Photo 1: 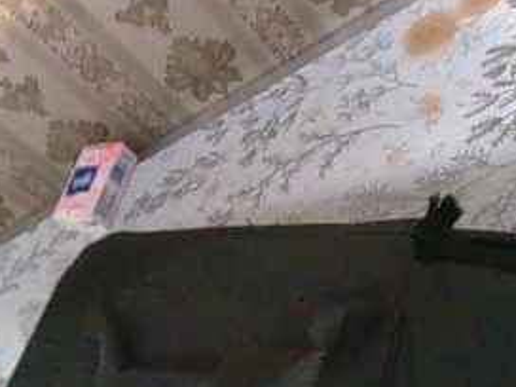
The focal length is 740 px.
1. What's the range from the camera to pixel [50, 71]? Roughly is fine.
25 inches
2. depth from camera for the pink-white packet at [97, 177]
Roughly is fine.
25 inches
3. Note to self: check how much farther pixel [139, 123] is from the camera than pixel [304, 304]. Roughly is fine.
14 inches
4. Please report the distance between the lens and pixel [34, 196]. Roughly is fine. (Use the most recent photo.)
29 inches
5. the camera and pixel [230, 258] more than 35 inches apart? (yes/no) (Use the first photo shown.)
no
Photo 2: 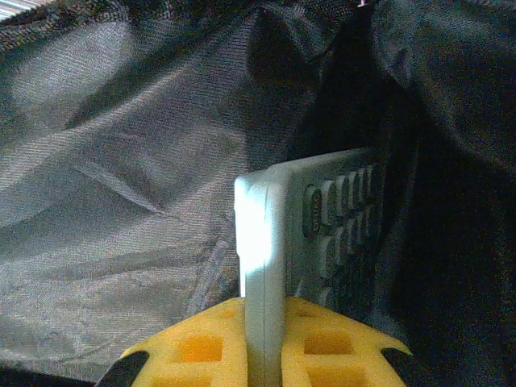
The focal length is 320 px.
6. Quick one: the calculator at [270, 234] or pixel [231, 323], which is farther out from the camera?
the calculator at [270, 234]
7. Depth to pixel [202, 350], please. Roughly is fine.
3 inches
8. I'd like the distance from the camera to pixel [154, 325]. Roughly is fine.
8 inches
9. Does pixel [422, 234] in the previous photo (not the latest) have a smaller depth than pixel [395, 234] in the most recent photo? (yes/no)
no
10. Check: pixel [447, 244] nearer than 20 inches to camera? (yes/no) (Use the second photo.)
yes
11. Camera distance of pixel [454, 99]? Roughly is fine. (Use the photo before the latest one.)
19 inches
